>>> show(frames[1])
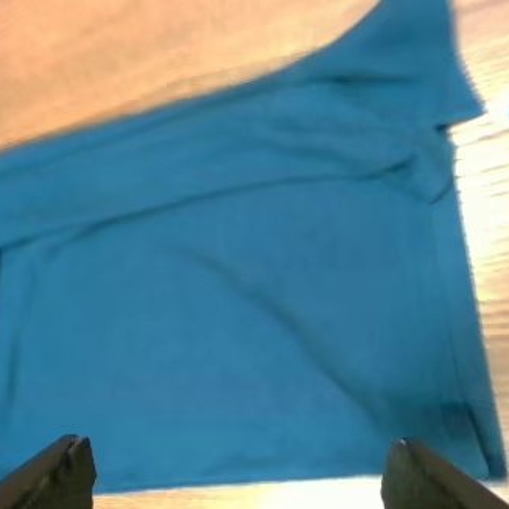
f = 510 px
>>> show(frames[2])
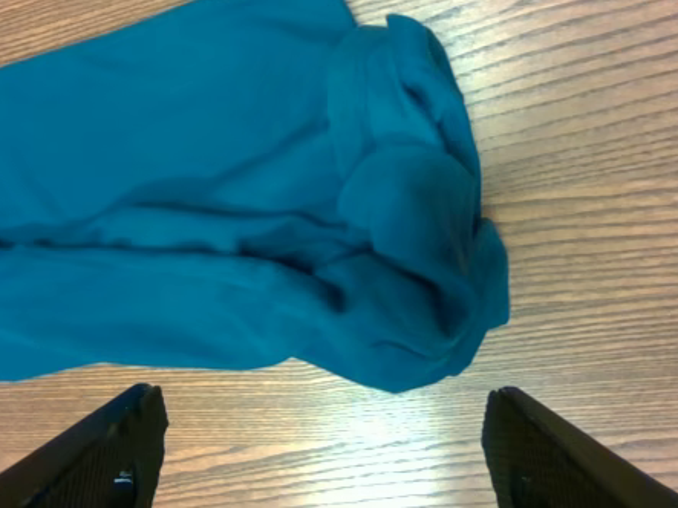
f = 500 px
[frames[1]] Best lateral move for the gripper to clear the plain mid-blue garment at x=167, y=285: right.
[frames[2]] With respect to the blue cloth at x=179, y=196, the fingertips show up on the right side of the frame.
